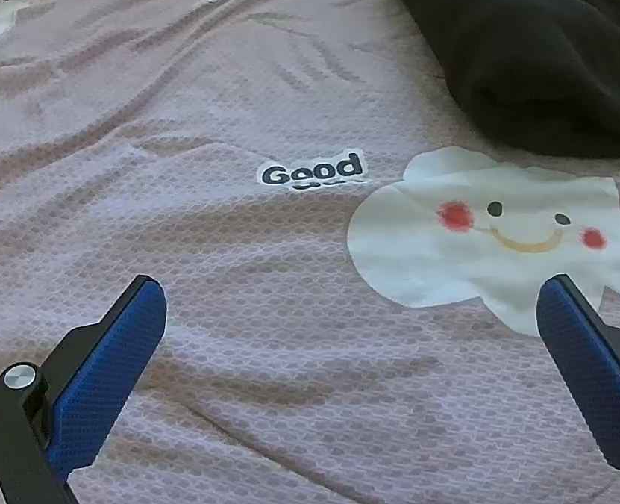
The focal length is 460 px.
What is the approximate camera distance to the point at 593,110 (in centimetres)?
19.1

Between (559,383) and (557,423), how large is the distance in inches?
0.66

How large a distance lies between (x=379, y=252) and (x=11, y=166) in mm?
184

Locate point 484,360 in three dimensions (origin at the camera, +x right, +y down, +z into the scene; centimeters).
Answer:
(6.3, 4.2, 15.8)

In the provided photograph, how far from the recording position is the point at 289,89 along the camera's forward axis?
248 mm

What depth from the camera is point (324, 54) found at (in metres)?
0.27

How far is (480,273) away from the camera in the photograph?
6.99 inches

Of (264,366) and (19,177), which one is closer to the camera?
(264,366)

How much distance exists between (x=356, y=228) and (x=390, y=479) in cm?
9.9

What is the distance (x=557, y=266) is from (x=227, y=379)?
0.456 feet

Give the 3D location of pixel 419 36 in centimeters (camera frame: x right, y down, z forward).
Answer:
(7.5, -14.6, 28.4)

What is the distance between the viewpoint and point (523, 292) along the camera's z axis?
173mm

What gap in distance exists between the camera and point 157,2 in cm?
30.1

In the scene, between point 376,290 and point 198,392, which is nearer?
point 198,392

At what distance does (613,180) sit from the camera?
0.654 feet

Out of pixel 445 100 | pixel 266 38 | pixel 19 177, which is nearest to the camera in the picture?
pixel 19 177

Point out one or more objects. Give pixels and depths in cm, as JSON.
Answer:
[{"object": "bedspread", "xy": [201, 69], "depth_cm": 26.0}]

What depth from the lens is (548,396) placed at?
0.15m
